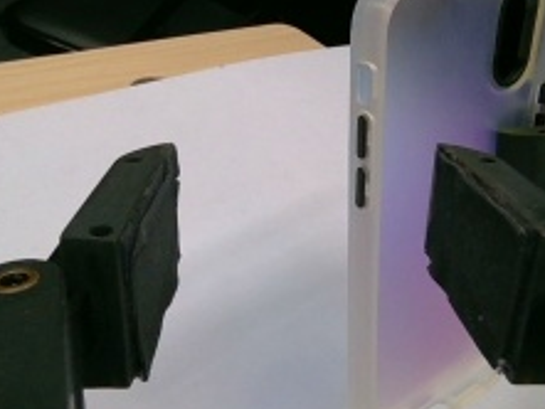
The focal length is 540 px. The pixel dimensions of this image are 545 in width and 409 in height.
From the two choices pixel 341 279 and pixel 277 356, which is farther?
pixel 341 279

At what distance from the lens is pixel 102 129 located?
385 millimetres

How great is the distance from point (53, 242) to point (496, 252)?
270 millimetres

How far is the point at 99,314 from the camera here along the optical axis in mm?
78

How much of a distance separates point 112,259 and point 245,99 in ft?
1.312

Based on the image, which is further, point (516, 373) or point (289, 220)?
point (289, 220)

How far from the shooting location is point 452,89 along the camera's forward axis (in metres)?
0.148

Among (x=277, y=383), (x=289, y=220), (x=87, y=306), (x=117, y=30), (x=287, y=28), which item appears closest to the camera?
(x=87, y=306)

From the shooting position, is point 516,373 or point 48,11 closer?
point 516,373

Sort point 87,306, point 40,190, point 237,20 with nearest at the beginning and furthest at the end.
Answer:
1. point 87,306
2. point 40,190
3. point 237,20

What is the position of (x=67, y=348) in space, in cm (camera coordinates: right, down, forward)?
(-2.3, 1.6, 6.1)

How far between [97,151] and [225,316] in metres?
0.154

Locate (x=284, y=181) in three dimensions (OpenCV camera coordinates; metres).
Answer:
(0.009, -0.017, 0.394)

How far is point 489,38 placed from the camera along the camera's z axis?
148mm

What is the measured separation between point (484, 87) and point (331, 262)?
0.669ft

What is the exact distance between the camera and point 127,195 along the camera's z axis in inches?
3.44

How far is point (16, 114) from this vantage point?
0.374 m

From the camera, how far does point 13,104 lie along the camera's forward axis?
41.2 cm

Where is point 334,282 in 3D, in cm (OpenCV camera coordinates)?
(3.8, 4.8, 33.3)

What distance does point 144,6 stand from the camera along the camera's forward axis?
1.037 metres

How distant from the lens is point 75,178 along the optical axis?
1.123 ft

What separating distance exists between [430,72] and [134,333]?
0.339ft

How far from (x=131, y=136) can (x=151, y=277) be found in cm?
31.8
